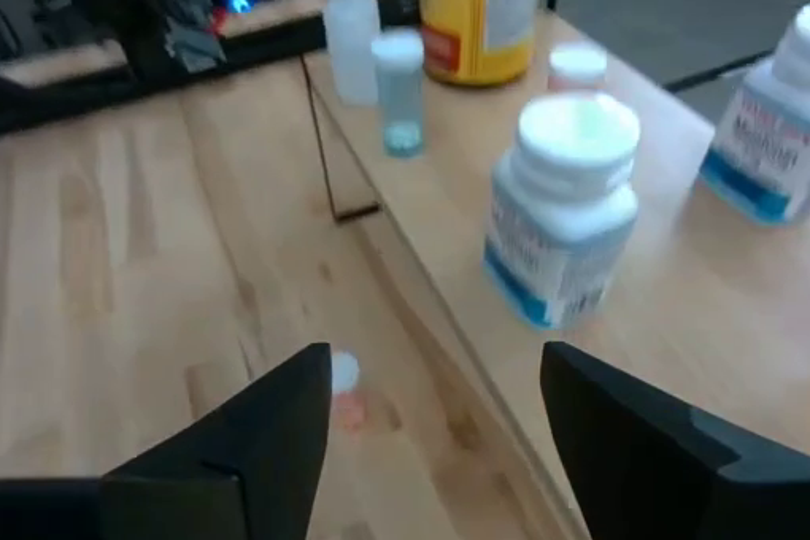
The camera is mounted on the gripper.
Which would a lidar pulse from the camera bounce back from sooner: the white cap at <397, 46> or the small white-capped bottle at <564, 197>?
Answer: the small white-capped bottle
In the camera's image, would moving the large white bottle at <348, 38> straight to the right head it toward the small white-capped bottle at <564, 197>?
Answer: yes
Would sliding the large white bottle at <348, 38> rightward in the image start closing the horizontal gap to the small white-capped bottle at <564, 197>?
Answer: yes
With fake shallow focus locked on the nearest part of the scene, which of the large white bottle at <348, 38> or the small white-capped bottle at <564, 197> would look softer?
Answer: the large white bottle
